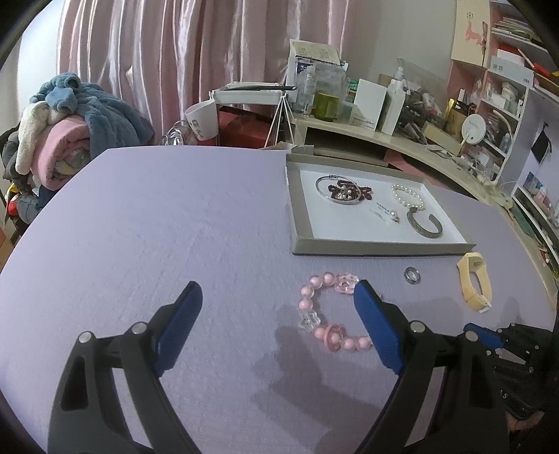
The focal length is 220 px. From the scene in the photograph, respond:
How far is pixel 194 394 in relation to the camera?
0.114 meters

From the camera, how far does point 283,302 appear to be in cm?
18.3

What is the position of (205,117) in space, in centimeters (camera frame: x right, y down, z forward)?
(-21.0, -31.5, 52.6)

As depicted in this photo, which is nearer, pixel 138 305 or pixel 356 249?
pixel 138 305

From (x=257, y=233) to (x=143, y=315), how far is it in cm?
15.0

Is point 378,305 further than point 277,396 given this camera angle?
No

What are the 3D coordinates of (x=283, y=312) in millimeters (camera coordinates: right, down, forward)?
(4, 73, 176)

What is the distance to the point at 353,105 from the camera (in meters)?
0.657

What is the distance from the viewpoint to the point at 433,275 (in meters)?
0.219

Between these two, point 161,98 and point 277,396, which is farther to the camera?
point 161,98

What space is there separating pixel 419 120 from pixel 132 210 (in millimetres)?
1176

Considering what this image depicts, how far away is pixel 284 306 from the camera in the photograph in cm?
18.0

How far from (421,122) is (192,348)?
1199 millimetres

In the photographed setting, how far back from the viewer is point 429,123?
74.4 cm

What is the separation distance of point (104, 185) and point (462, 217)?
2.311 ft

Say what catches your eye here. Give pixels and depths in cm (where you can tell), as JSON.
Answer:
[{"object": "pink bracelet", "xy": [307, 303]}, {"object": "cluttered curved shelf", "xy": [384, 139], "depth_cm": 66.8}]

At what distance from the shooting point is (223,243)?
0.736ft

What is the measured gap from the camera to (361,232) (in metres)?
0.259
